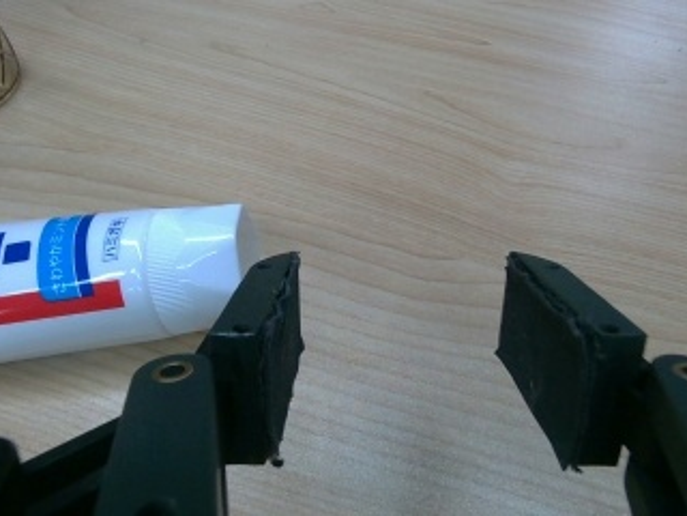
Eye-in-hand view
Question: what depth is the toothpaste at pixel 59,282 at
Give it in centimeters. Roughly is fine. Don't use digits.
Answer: thirteen centimetres

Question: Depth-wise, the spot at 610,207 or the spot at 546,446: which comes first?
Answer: the spot at 546,446

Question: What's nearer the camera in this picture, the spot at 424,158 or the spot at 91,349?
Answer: the spot at 91,349

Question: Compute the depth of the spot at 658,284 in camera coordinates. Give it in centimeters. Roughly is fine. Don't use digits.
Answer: seventeen centimetres

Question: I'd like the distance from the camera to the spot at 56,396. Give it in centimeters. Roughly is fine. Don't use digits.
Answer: fourteen centimetres

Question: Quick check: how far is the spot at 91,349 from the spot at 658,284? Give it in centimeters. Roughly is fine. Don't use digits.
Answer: twenty centimetres

